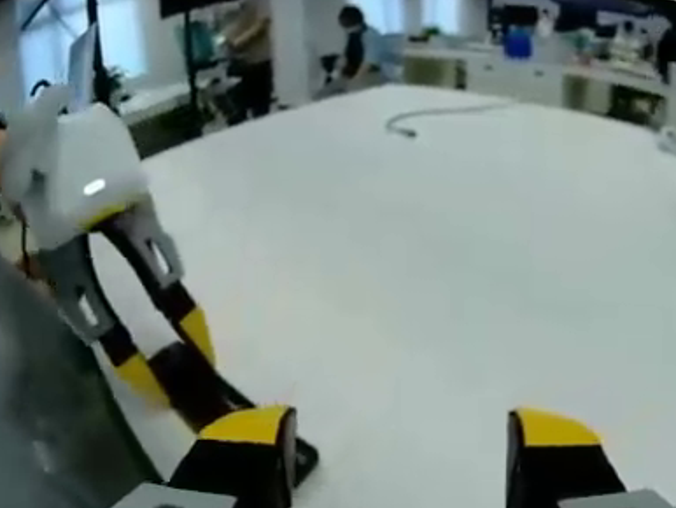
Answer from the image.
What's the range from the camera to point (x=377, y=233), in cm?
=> Somewhere near 39.3 cm.
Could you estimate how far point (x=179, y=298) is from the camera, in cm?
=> The depth is 23.4 cm.
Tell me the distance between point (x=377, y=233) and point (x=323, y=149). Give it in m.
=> Somewhere around 0.317 m.
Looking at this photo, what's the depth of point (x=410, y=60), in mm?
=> Around 3113 mm.
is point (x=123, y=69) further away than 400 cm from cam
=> No
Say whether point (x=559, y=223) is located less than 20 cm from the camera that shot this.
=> No
